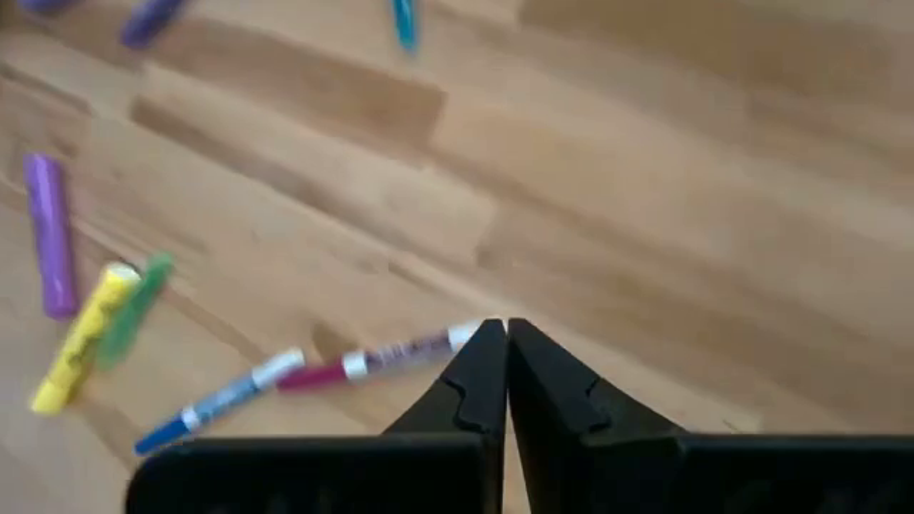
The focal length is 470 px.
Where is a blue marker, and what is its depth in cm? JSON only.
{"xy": [264, 376], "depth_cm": 26.4}
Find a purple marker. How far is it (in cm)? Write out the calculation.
Pixel: (43, 169)
Edge pixels: (40, 154), (63, 317)
Apparent span = √((63 − 40)² + (317 − 154)²) = 165 px
Actual span ≈ 12.3 cm
Depth = focal length × actual span ÷ apparent span = 470 × 12.3 ÷ 165 = 35.0 cm
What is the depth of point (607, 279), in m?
0.21
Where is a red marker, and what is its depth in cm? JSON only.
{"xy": [360, 364], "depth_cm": 24.2}
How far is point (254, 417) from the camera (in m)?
0.27
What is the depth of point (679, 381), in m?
0.20
